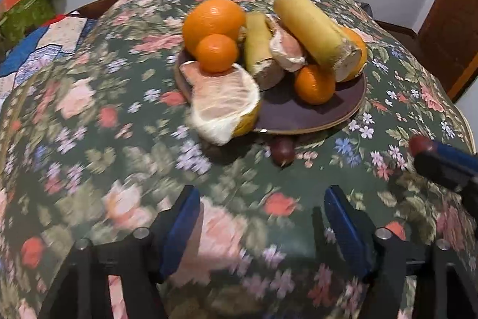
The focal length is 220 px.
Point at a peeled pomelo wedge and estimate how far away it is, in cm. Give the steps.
Location: (222, 106)
Opposite edges: (190, 105), (259, 95)
Span in pixels = √((259 − 190)² + (105 − 95)²) = 70 px
Actual span ≈ 4.9 cm
Depth = focal length × actual span / span in pixels = 220 × 4.9 / 70 = 15.4 cm
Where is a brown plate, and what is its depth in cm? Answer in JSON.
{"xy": [298, 115], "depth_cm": 18.7}
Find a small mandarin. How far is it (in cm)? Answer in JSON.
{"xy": [216, 52], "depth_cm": 16.3}
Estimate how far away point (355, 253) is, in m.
0.07
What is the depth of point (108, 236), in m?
0.11
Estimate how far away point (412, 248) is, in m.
0.06
